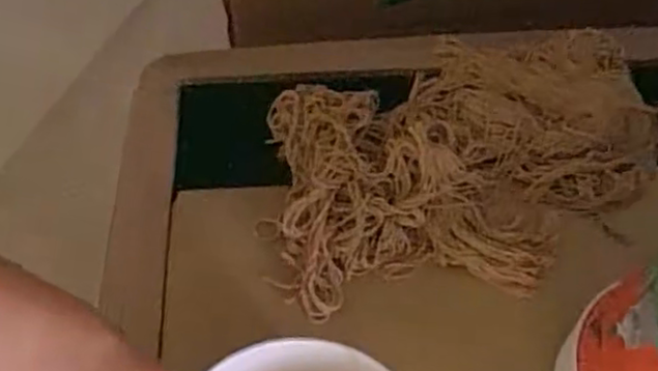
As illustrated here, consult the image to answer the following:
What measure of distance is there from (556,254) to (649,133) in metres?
0.16

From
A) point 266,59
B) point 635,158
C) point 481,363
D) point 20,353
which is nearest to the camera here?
point 20,353

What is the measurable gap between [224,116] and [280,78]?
0.240ft

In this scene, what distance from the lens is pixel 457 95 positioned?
2.355ft

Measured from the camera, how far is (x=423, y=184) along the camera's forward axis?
62.6 cm

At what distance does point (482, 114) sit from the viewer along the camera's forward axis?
70.3cm

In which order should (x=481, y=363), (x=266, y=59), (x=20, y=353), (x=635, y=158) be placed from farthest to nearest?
(x=266, y=59) > (x=635, y=158) > (x=481, y=363) > (x=20, y=353)

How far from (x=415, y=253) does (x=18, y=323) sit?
0.36 meters

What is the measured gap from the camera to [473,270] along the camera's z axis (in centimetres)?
61.6

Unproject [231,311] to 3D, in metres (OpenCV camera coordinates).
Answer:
(-0.084, 0.109, 0.622)

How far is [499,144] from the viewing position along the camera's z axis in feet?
2.21

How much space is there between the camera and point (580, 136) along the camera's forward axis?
0.67m

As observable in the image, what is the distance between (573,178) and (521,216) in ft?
0.21

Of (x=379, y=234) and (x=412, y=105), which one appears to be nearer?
(x=379, y=234)

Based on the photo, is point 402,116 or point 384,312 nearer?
point 384,312

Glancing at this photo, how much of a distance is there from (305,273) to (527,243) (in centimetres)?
19.7

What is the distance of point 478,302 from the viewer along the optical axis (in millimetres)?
606

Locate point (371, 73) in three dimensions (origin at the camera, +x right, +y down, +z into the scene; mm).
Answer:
(45, -119, 754)

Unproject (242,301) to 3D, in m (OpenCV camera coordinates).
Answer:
(-0.074, 0.100, 0.622)

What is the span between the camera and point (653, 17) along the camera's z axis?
2.618ft

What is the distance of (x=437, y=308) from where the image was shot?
605 millimetres

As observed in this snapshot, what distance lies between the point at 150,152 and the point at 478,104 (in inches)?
13.81
